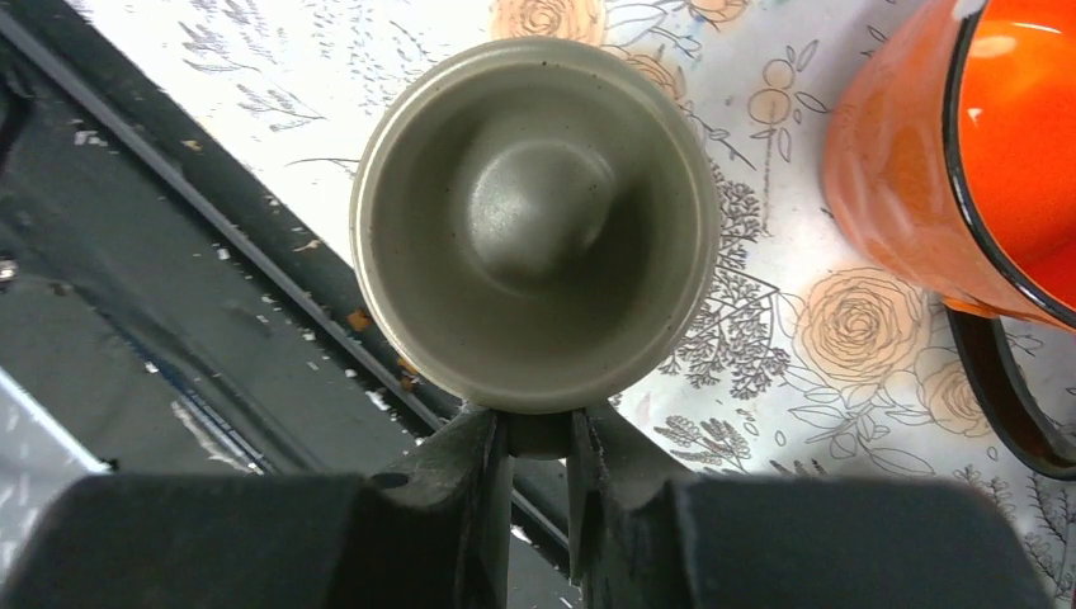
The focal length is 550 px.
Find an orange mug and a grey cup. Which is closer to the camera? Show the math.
Orange mug: at (951, 151), depth ≈ 9.4 cm
Grey cup: at (536, 209), depth ≈ 13.7 cm
Comparison: 9.4 < 13.7
Closer: orange mug
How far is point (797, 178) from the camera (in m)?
0.177
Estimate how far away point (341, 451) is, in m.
0.225
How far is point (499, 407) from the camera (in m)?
0.107
